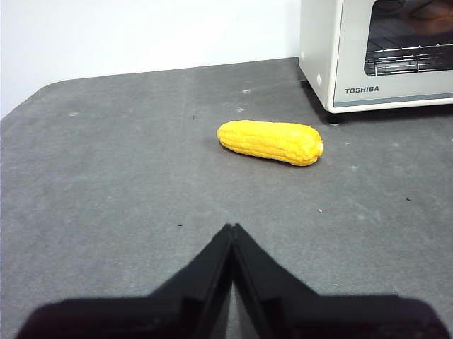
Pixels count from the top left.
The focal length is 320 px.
Side to side, the width of the elongated bumpy yellow-orange vegetable is about 4 cm.
Measured from the camera, the elongated bumpy yellow-orange vegetable is 34 cm away.
The real-world length of the elongated bumpy yellow-orange vegetable comes to approximately 13 cm.
